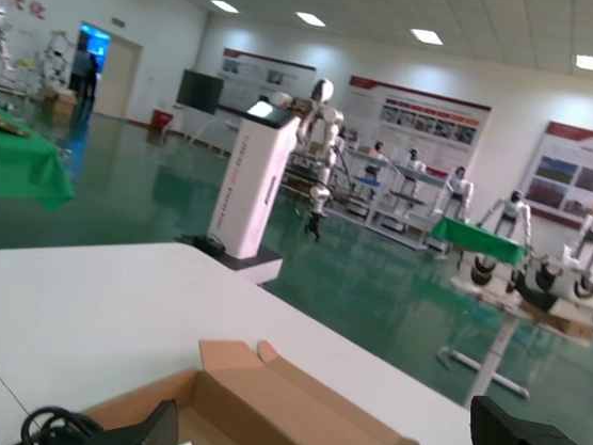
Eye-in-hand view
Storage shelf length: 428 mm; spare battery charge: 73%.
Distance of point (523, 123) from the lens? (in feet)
13.8 feet.
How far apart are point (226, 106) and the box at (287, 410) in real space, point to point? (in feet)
16.1 feet.
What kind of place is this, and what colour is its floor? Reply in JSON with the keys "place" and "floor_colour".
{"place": "robotics lab or workshop", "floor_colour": "green"}
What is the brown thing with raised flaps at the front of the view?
It is an open cardboard box.
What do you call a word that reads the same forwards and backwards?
A word that reads the same in both directions is called a palindrome.
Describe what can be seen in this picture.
A tilted view of a bright robotics room shows a white table with an open cardboard box, a tall white kiosk-like machine, several humanoid robots and posters on the walls.
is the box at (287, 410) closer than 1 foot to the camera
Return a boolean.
False
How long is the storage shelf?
428 mm
